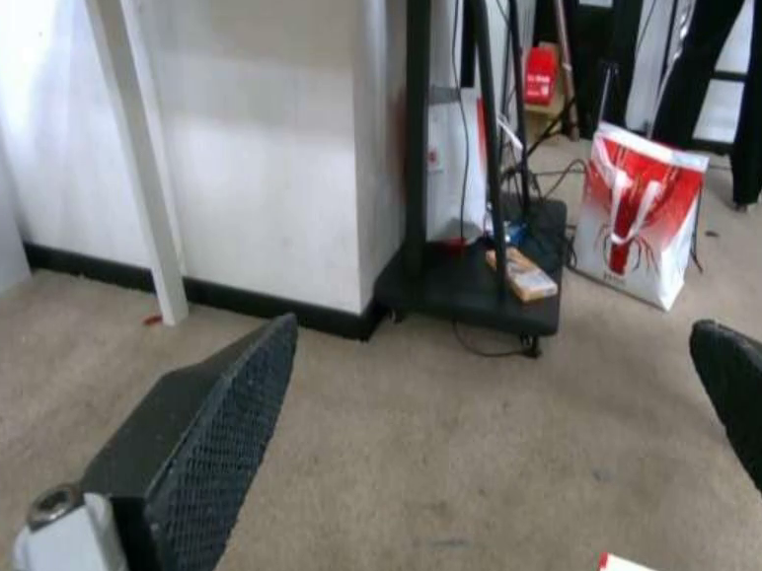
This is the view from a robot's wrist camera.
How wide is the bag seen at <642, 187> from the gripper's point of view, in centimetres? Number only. 28.5
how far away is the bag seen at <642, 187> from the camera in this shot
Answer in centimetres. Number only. 119.6
